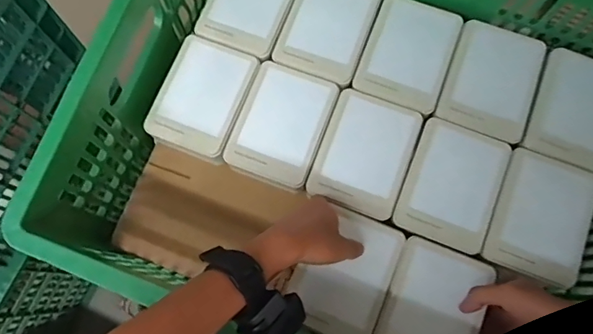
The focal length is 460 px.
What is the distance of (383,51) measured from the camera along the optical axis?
1.840 feet

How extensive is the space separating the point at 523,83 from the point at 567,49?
0.249ft

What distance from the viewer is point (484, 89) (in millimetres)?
557

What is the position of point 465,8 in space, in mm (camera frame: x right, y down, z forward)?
(213, -200, 597)

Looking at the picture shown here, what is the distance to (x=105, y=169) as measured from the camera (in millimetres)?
534

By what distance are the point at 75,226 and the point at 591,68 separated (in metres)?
0.652

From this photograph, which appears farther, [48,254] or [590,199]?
[590,199]

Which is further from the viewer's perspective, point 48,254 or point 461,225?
point 461,225

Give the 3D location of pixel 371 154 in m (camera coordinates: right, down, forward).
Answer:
(0.088, -0.014, 0.546)

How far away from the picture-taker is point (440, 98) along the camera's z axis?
55.8 centimetres

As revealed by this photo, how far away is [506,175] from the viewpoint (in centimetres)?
55.5

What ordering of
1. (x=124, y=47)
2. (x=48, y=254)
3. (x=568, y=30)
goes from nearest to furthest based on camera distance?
(x=48, y=254), (x=124, y=47), (x=568, y=30)

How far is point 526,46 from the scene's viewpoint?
1.869ft

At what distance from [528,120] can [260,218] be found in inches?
13.41

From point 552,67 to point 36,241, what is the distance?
0.602 meters

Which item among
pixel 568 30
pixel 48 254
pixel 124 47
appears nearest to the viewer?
pixel 48 254

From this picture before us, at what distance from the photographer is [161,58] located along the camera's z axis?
58.7cm

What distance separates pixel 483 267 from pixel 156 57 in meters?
0.459

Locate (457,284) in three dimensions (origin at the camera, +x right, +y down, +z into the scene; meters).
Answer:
(0.174, 0.128, 0.504)

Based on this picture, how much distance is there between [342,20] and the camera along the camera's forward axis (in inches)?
22.68

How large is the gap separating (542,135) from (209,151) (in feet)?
1.289

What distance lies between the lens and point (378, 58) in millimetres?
562

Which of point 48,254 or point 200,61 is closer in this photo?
point 48,254
